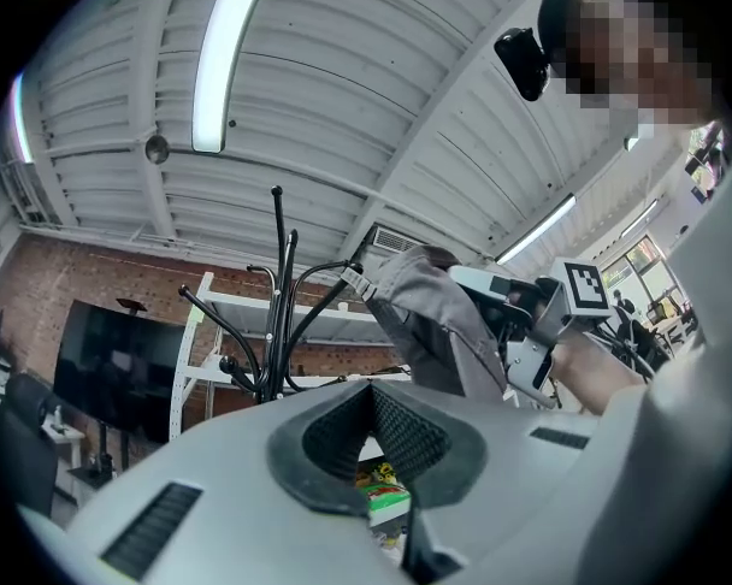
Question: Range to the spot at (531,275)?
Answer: 3.09 m

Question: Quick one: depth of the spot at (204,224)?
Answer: 1.50 m

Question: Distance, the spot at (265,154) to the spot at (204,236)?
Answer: 1.36 m

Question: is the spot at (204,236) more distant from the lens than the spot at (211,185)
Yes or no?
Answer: Yes

